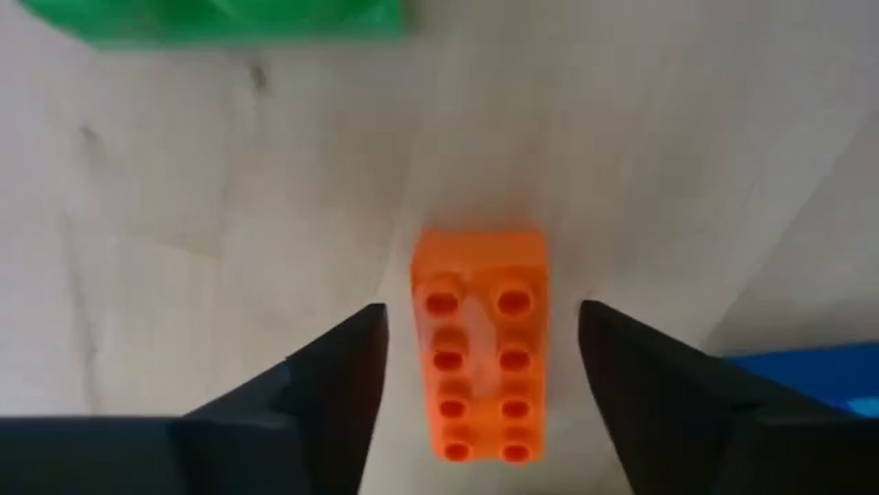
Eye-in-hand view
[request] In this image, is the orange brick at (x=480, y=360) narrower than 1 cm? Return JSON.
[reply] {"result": false}
